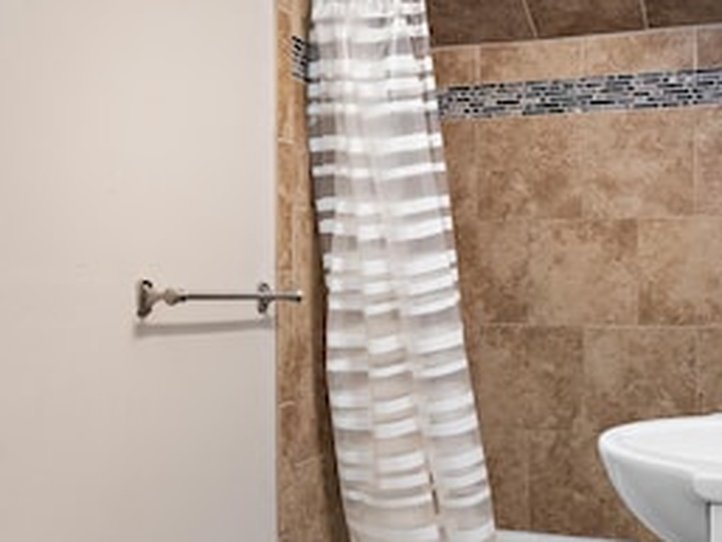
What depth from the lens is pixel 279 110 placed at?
2.28 m

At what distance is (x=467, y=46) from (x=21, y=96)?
1.82 m

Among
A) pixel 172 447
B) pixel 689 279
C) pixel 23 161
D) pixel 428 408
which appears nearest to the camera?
pixel 23 161

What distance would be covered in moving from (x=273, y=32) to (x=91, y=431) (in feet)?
3.65

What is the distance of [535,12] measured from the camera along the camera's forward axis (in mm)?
2813

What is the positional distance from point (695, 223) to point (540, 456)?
84cm

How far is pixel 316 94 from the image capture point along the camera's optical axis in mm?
2417

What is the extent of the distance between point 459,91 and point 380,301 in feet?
3.19

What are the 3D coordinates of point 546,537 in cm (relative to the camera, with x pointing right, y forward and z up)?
(56, 283, -81)

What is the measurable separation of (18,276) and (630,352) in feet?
6.32

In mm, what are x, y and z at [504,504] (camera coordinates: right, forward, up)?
(451, 2930, -735)

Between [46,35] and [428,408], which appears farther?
[428,408]

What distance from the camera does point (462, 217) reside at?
3.00m

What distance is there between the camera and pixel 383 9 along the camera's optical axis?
7.81 ft

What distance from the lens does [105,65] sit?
5.44ft

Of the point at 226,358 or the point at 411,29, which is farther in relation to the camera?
the point at 411,29

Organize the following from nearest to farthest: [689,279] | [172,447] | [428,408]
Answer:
[172,447], [428,408], [689,279]

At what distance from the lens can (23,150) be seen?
1454mm

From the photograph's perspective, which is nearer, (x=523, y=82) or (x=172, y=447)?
(x=172, y=447)

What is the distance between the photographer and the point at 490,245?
2963 mm

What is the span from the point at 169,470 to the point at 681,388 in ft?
5.30

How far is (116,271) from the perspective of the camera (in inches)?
65.5

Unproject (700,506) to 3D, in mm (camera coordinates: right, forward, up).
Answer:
(458, 1253, -319)
